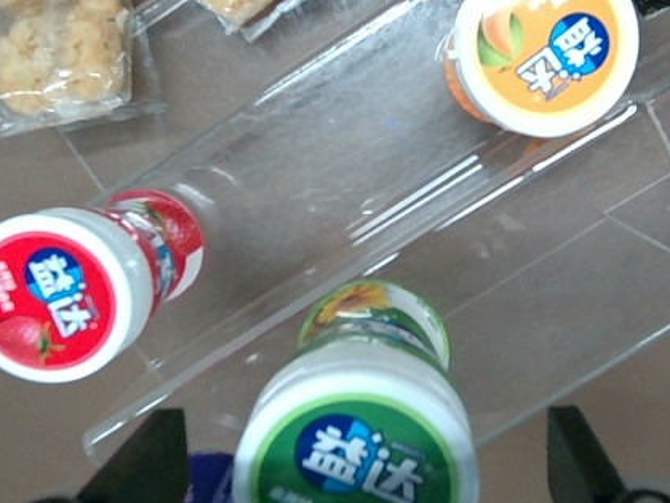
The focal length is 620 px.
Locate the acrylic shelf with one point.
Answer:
[565,203]

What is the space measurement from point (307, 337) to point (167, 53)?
23.0cm

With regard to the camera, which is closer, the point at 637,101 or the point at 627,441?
the point at 637,101

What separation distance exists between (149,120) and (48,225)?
17.6cm

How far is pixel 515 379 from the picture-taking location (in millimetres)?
221

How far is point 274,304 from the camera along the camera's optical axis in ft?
1.199

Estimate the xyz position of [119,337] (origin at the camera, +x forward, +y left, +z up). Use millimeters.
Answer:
(206, 67, -27)

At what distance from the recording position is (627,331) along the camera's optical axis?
21.1cm

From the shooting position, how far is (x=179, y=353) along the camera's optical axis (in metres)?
0.389

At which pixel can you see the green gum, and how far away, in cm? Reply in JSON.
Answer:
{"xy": [357, 467], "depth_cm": 13.7}

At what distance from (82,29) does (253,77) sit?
88 mm

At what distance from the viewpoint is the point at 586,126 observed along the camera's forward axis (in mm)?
195

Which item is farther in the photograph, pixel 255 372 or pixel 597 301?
pixel 255 372

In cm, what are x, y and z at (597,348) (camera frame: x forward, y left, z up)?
(21.4, -9.4, -3.5)

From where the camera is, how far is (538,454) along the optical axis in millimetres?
379

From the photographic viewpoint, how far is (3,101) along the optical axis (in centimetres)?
31.6

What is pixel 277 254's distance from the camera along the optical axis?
0.369 m

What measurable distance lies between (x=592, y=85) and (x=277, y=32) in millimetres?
214

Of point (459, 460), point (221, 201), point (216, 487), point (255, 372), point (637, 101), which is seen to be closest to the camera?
point (459, 460)
